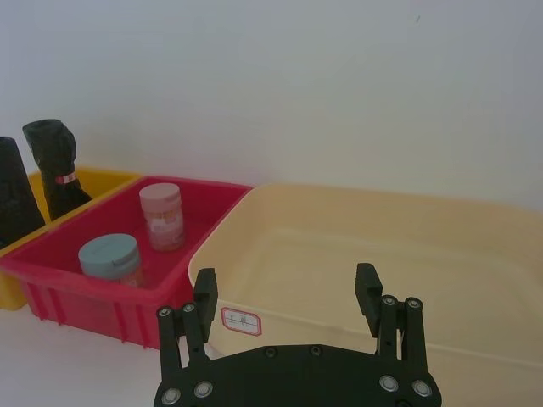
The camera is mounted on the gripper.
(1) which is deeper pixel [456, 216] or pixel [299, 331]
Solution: Pixel [456, 216] lies farther out.
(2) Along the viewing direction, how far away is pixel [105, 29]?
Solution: Its depth is about 0.446 metres.
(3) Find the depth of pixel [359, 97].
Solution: It's roughly 0.399 metres from the lens.
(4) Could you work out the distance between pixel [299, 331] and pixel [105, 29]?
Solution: About 0.463 metres.
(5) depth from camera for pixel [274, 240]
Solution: Approximately 0.463 metres.
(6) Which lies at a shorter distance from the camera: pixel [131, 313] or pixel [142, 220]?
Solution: I'd say pixel [131, 313].
